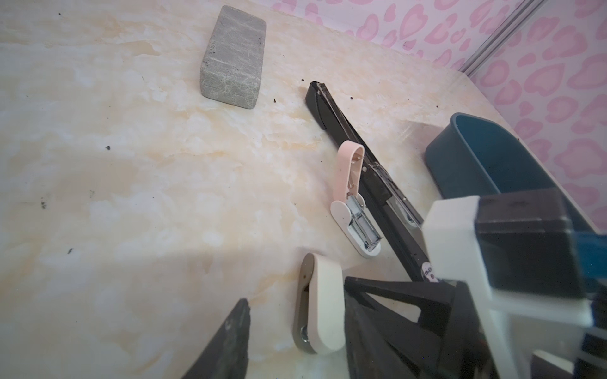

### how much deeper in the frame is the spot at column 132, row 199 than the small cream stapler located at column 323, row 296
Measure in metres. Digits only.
0.025

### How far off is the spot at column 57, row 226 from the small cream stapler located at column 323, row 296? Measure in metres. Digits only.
0.191

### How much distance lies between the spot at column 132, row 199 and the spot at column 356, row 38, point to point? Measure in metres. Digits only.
0.564

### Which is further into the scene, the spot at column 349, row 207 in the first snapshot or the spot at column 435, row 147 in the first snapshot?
spot at column 435, row 147 in the first snapshot

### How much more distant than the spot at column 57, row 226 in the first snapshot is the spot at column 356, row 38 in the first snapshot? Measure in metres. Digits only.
0.367

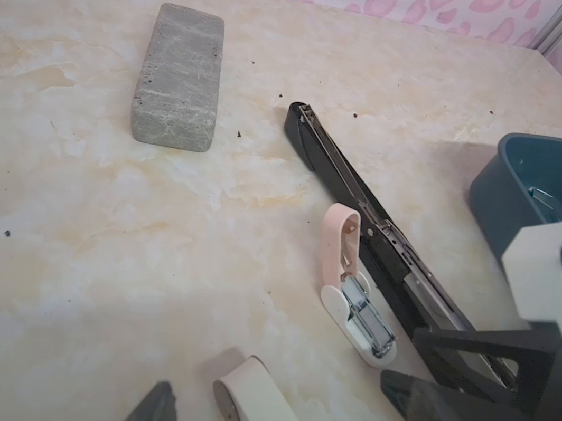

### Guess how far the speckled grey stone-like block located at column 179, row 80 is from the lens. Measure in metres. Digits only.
0.304

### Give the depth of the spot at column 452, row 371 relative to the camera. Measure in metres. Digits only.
0.225

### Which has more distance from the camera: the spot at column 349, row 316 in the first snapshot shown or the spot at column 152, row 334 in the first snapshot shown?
spot at column 152, row 334 in the first snapshot shown

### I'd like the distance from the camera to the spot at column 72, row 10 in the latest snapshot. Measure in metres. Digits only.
0.369

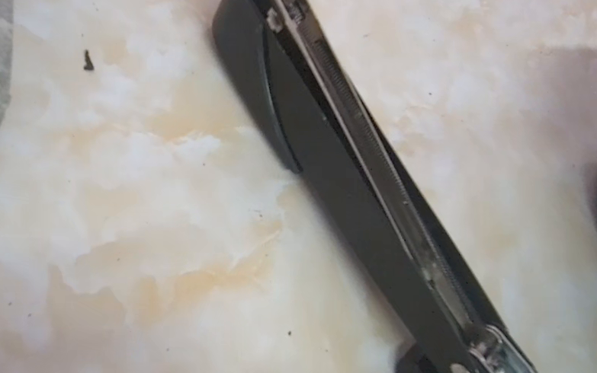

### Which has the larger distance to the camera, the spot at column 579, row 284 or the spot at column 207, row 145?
spot at column 579, row 284

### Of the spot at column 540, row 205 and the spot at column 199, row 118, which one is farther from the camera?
spot at column 540, row 205

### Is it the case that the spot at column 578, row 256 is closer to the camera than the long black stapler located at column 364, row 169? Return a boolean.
false

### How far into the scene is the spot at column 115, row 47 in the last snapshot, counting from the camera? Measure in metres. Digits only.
0.169

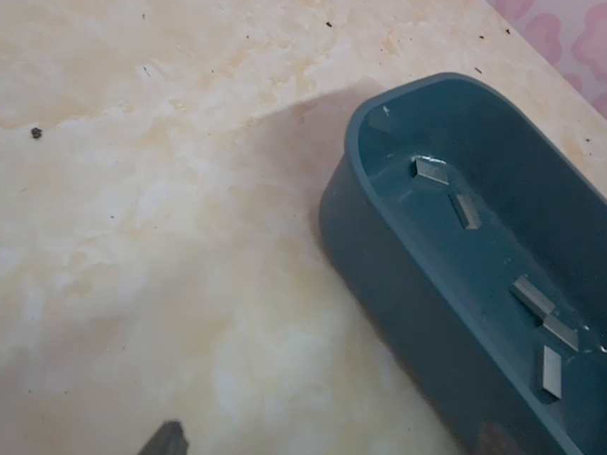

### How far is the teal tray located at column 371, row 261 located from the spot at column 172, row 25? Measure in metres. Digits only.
0.205

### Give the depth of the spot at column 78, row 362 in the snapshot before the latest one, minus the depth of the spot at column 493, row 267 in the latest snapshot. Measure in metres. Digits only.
-0.185

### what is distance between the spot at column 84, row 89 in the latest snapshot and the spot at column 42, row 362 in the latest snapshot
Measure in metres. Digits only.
0.138

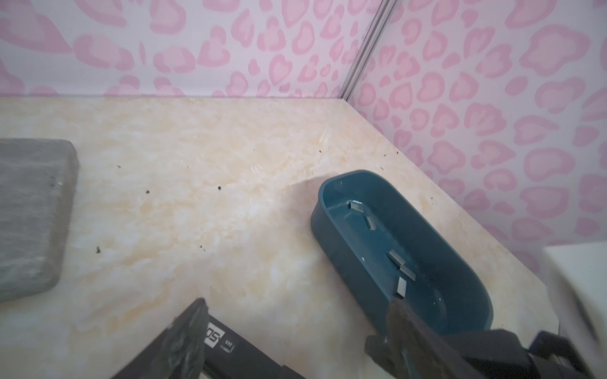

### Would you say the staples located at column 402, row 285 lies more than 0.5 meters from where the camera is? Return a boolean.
false

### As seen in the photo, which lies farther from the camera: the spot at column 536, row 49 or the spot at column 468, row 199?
spot at column 468, row 199

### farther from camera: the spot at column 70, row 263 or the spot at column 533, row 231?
spot at column 533, row 231

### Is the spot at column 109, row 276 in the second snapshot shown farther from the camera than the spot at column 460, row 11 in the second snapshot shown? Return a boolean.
false

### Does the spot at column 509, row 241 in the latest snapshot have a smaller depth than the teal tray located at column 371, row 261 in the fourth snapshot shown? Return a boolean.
false

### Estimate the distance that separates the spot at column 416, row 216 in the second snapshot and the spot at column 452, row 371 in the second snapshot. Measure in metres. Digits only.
0.154

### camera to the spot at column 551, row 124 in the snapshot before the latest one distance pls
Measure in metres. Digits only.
0.456

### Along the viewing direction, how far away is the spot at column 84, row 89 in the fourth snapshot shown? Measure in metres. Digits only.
0.260

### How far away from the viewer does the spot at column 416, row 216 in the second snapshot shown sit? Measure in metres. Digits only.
0.348

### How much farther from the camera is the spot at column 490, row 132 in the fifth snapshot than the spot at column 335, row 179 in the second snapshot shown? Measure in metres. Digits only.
0.205

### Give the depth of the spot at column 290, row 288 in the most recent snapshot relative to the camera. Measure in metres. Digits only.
0.263

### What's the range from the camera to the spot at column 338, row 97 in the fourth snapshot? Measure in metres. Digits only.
0.343

